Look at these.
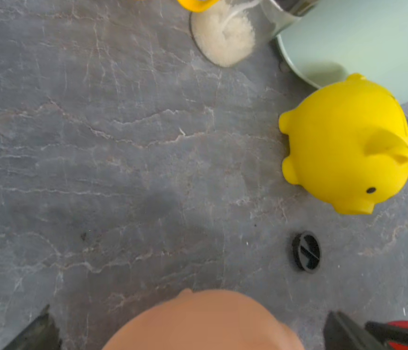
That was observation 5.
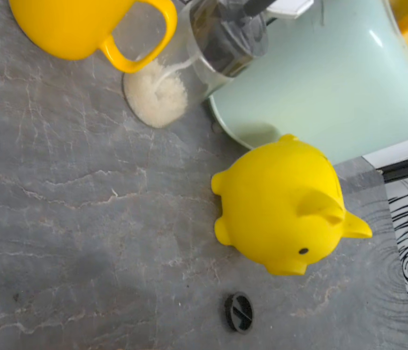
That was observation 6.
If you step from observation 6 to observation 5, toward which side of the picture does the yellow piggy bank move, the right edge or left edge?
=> right edge
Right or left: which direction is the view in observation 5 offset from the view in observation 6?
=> left
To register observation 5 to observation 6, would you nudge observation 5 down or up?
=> down
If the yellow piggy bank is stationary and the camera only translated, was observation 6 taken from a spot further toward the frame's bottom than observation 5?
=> no
